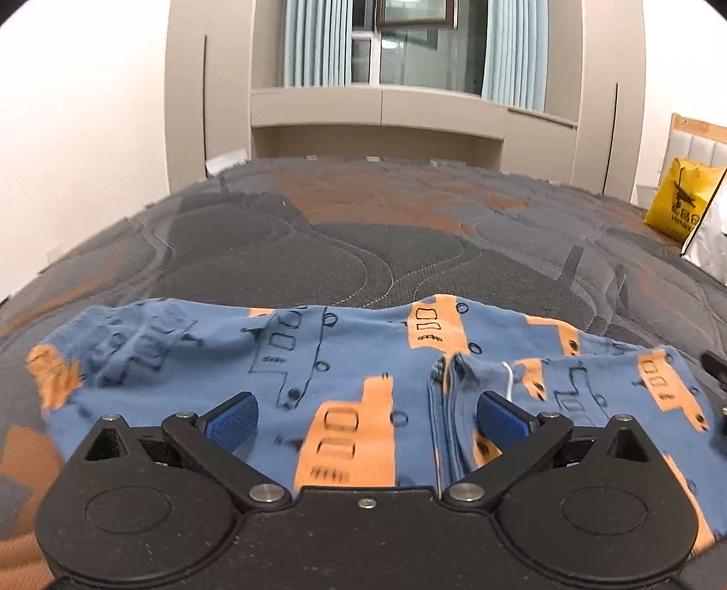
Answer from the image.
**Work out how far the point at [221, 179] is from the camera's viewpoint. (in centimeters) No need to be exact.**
~81 cm.

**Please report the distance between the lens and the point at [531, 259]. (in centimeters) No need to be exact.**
~40 cm.

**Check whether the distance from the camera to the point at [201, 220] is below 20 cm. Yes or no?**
No.

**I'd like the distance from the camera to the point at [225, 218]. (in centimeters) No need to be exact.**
~48 cm.

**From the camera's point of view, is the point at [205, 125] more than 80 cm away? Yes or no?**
Yes.

